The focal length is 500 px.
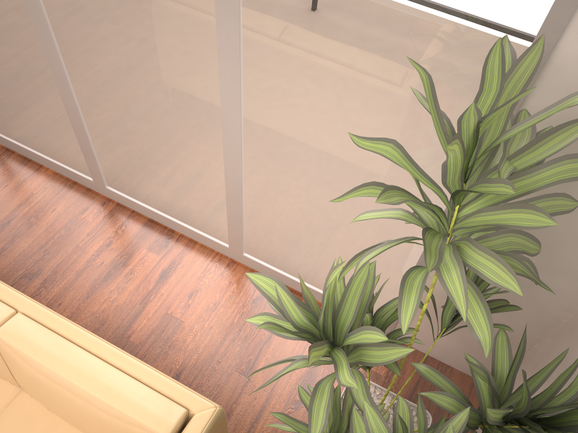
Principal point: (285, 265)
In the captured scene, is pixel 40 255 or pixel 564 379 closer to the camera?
pixel 564 379

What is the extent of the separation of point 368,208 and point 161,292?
1.41m

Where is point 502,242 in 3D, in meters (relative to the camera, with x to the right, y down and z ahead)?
(0.59, -0.06, 1.35)

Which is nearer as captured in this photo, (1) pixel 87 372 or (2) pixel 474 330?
(2) pixel 474 330

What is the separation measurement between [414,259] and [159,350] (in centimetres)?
146

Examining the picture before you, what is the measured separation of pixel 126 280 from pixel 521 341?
224cm

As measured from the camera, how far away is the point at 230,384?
2.68m

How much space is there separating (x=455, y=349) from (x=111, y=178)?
2253mm

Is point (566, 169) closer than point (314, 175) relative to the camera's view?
Yes

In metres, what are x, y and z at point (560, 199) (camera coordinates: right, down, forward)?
(0.71, -0.17, 1.29)

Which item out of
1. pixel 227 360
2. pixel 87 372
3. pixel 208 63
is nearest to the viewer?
pixel 87 372

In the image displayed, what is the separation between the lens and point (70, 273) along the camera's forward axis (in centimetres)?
298

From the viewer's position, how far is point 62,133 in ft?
9.69

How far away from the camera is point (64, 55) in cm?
238

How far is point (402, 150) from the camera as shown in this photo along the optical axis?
1.20 metres

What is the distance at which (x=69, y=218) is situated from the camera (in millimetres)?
3199

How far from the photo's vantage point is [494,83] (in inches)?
39.3

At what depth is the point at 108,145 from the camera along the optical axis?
281 centimetres

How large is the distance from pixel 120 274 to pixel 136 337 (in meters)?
0.44

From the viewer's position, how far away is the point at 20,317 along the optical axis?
1931mm

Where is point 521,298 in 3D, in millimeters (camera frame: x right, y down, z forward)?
(1005, 144, 2124)

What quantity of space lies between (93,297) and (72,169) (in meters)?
0.92

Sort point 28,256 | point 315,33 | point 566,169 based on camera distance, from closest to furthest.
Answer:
point 566,169
point 315,33
point 28,256
